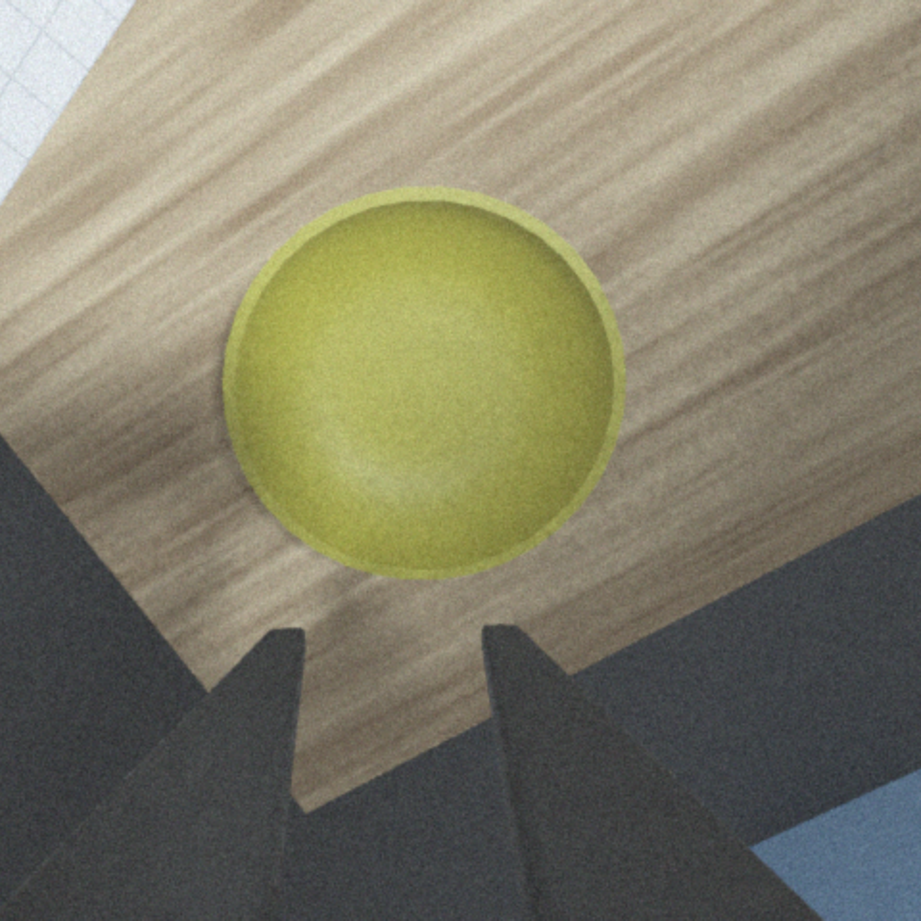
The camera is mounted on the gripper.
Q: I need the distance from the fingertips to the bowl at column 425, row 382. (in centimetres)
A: around 11.7 centimetres
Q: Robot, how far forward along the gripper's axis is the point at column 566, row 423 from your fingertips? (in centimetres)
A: around 10.6 centimetres
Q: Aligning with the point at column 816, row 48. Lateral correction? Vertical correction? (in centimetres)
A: right: 10.4 centimetres, up: 7.0 centimetres
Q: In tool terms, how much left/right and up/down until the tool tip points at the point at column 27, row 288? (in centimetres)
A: left: 9.7 centimetres, up: 1.2 centimetres
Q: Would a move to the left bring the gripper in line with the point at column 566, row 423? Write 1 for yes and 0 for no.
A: 0
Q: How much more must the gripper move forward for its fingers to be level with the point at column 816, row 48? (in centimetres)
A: around 13.3 centimetres
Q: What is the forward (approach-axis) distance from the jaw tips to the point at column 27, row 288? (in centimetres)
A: around 12.7 centimetres
